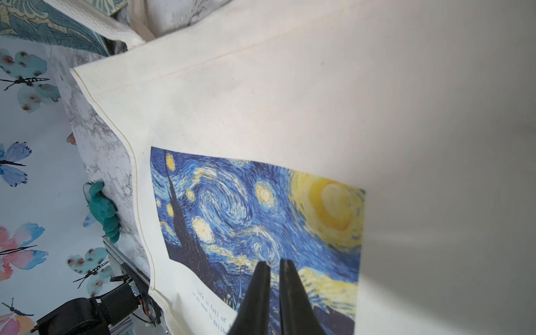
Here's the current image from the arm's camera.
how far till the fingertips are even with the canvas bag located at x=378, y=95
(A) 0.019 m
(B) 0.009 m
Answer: (A) 0.019 m
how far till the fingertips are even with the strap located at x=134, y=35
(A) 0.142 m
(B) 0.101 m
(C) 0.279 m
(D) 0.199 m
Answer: (B) 0.101 m
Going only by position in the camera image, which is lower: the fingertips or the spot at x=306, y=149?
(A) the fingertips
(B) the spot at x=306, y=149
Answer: (A) the fingertips
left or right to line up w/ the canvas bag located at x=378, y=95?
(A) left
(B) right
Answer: (B) right
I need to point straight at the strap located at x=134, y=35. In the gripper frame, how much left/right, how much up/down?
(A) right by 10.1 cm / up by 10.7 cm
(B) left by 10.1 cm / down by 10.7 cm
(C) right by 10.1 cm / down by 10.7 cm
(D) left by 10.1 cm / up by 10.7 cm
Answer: (D) left by 10.1 cm / up by 10.7 cm
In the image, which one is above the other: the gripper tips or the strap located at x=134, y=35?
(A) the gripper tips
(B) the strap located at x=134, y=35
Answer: (B) the strap located at x=134, y=35
